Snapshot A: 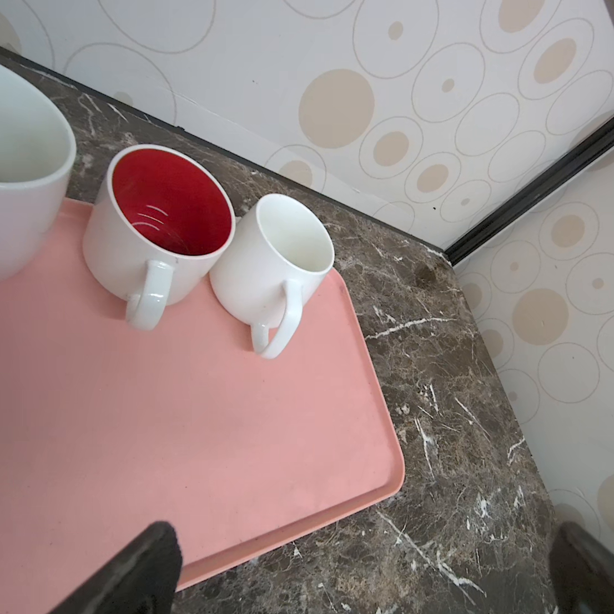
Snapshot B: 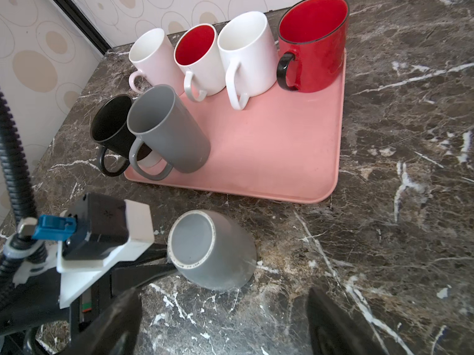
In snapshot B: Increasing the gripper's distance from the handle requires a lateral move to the right.
